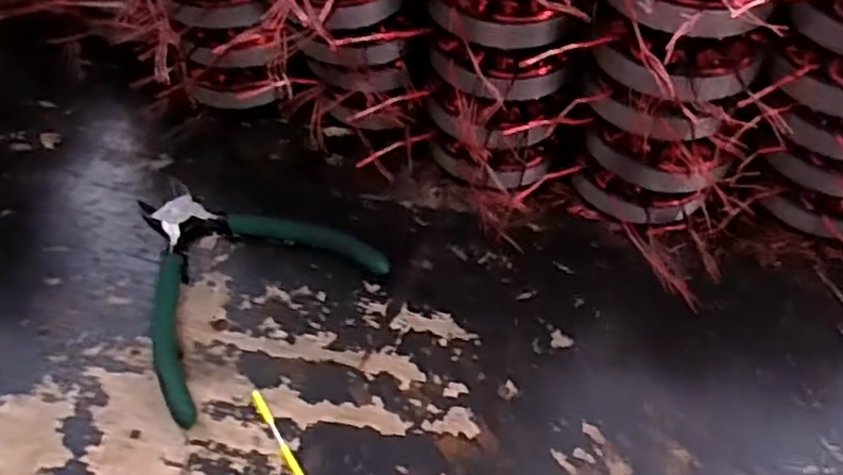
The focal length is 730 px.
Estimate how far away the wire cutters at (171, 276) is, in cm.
41.3
